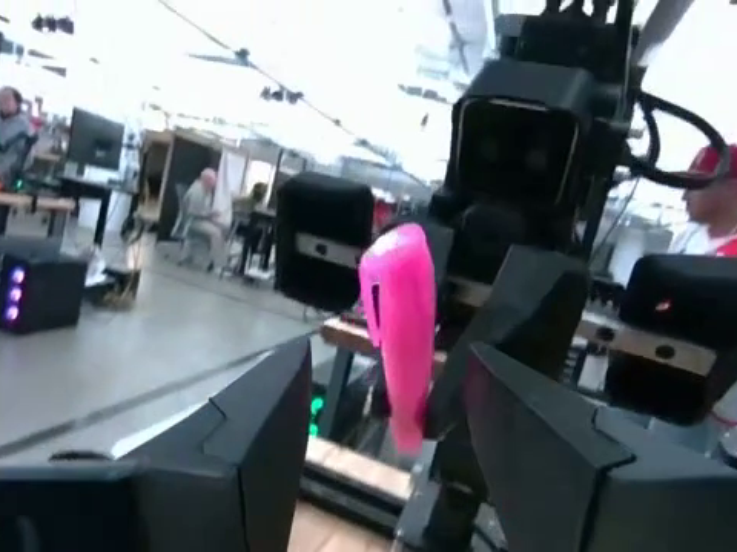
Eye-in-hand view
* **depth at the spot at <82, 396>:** 9 ft
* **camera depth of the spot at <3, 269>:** 11 ft
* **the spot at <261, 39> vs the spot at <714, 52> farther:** the spot at <261, 39>
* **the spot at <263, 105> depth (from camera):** 18 ft
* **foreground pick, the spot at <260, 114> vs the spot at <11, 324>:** the spot at <11, 324>
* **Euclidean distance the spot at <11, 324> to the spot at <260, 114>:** 10 ft
